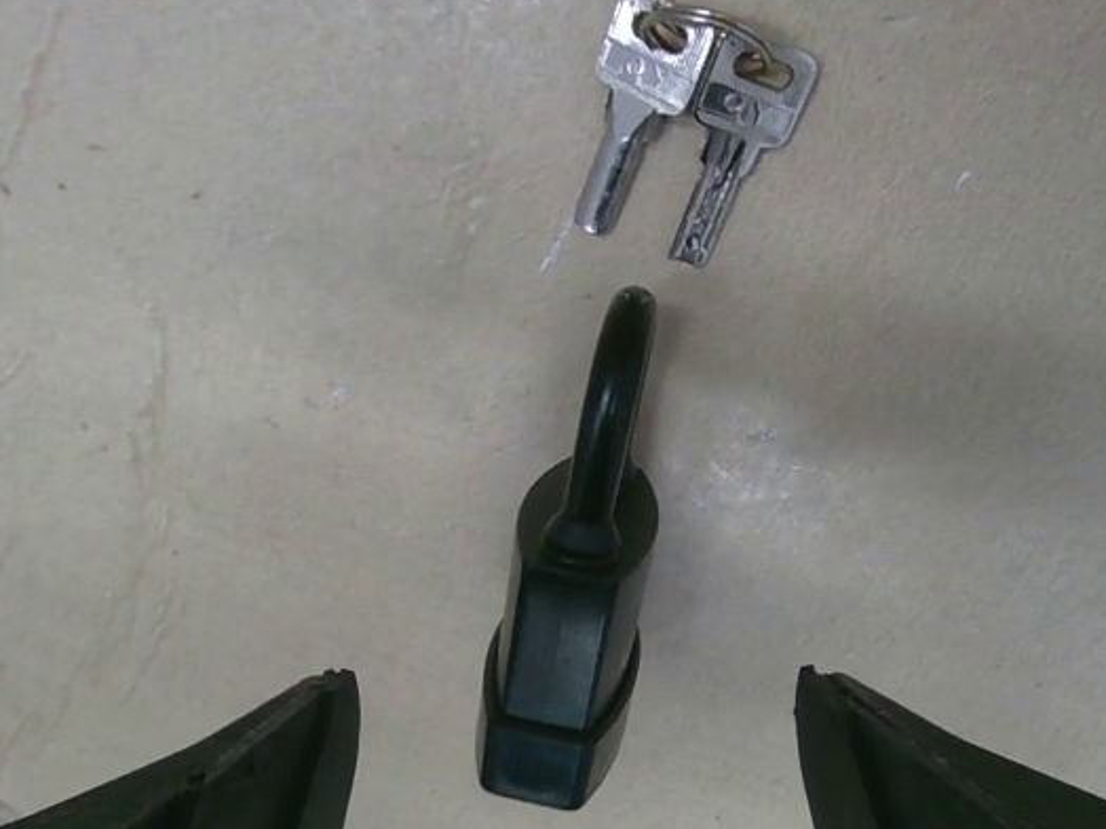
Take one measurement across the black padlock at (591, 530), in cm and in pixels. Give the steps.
True size ≈ 9.0 cm
Edge pixels: (532, 800), (644, 289)
Size in pixels = √((644 − 532)² + (800 − 289)²) = 523 px
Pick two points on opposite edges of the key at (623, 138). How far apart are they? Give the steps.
True size ≈ 3.3 cm
Edge pixels: (589, 230), (658, 46)
Size in pixels = √((658 − 589)² + (230 − 46)²) = 197 px
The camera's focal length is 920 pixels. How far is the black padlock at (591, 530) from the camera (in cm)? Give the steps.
Depth = focal length × true size ÷ size in pixels = 920 × 9.0 ÷ 523 = 15.8 cm
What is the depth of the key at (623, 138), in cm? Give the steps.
Depth = focal length × true size ÷ size in pixels = 920 × 3.3 ÷ 197 = 15.4 cm
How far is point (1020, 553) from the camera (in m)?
0.190
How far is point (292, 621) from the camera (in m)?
0.230
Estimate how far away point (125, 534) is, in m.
0.225
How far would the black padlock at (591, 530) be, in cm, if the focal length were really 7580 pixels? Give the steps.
Depth = focal length × true size ÷ size in pixels = 7580 × 9.0 ÷ 523 = 130.4 cm
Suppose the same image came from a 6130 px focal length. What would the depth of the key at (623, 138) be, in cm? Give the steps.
Depth = focal length × true size ÷ size in pixels = 6130 × 3.3 ÷ 197 = 102.7 cm
